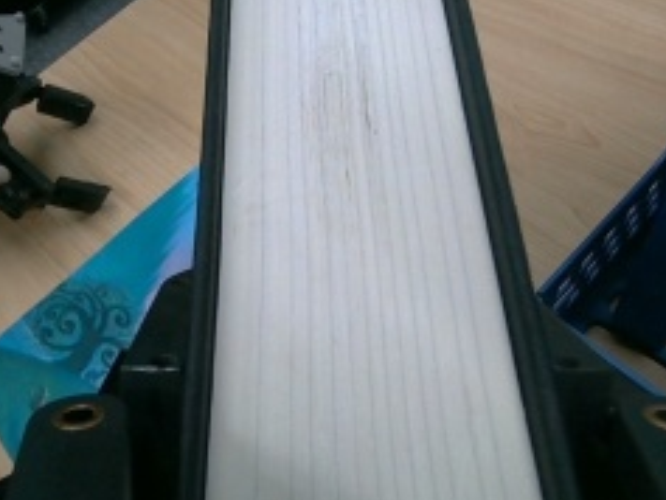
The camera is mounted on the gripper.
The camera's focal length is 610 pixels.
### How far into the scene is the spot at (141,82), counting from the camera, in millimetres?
502 mm

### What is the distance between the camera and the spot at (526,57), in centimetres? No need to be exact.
45 cm

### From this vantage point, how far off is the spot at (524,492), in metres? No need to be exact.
0.07 m

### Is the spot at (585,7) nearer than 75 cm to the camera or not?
yes

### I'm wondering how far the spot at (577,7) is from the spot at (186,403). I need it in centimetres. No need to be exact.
48 cm

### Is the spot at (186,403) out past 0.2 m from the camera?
no

